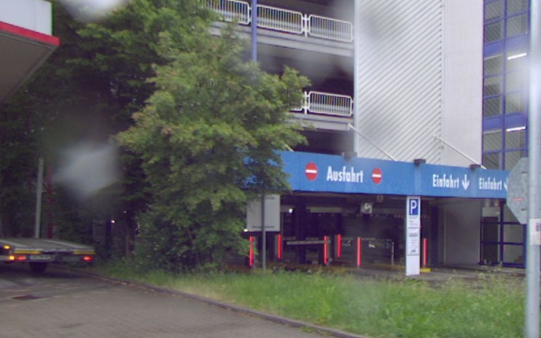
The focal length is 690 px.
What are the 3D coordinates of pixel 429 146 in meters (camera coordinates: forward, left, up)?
(31.18, -7.05, 0.96)

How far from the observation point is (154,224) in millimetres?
15474

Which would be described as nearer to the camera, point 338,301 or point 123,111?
point 338,301

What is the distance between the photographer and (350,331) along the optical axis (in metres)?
8.70

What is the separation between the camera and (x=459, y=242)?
30.5 metres

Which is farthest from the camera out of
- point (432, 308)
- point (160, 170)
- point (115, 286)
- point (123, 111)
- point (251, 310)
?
point (123, 111)

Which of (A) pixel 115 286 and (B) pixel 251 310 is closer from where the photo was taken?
(B) pixel 251 310

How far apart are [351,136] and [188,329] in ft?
80.4

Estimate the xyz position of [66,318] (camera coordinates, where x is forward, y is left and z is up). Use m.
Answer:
(9.57, 2.89, -2.02)

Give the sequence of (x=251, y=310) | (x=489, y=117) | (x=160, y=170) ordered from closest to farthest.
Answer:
1. (x=251, y=310)
2. (x=160, y=170)
3. (x=489, y=117)

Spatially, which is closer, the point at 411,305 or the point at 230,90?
the point at 411,305

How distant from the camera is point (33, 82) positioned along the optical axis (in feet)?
68.6

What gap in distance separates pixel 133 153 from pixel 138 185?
3.51 feet

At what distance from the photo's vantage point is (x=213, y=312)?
10605 millimetres

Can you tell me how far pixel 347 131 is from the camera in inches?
1281

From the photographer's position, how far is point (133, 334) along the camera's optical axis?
8444mm

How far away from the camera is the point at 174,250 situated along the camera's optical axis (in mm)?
15537

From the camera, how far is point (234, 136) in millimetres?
12995

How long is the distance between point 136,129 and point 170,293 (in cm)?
375

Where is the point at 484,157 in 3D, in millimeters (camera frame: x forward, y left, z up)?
(29673, -9025, 406)

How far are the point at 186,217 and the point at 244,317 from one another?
4.72 metres

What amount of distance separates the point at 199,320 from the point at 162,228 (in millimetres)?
6257

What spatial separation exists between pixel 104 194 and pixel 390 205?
15497mm
